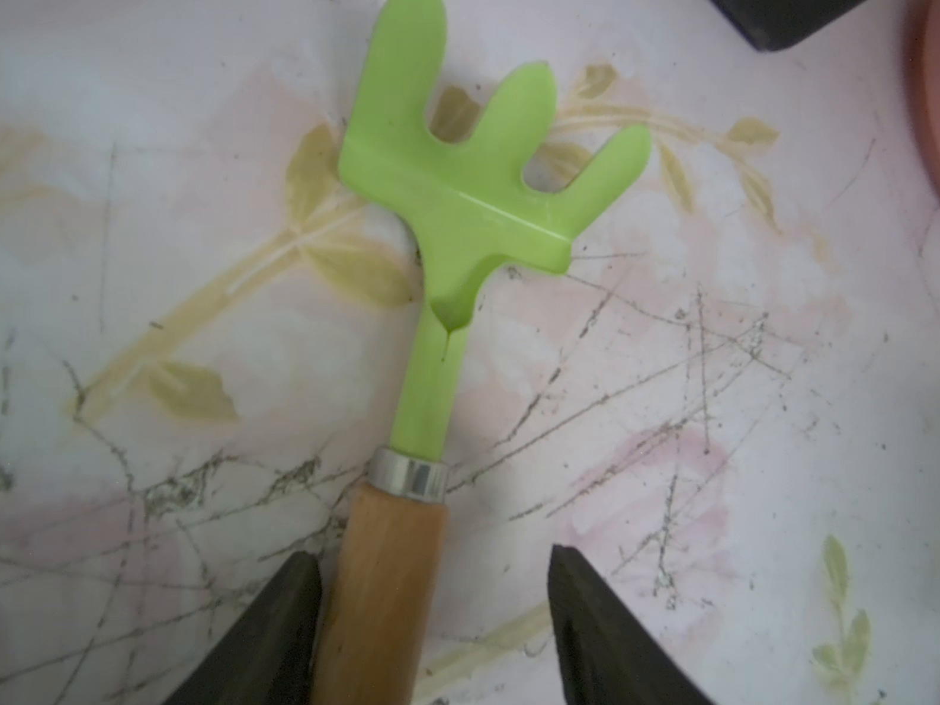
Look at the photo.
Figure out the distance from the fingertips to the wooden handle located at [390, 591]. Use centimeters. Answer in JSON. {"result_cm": 1.6}
